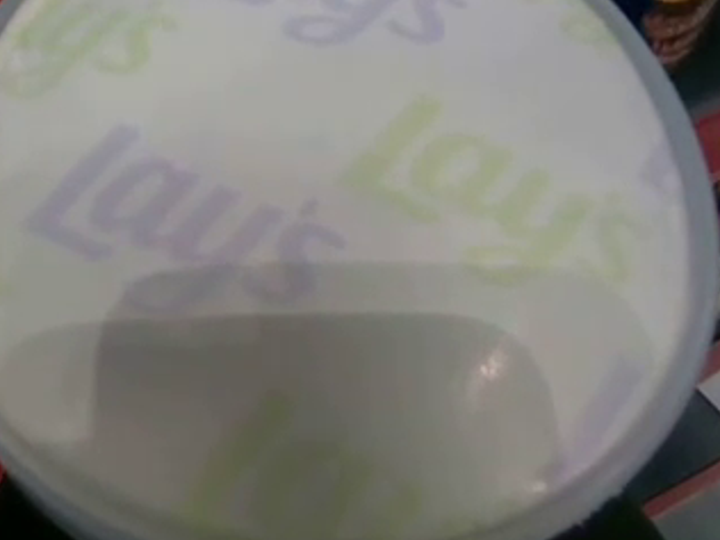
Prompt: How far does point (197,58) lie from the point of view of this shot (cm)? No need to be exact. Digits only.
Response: 8

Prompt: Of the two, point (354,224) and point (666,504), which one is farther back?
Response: point (666,504)

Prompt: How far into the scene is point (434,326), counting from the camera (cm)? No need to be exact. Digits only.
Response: 7

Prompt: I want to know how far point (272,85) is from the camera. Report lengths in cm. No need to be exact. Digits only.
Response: 8

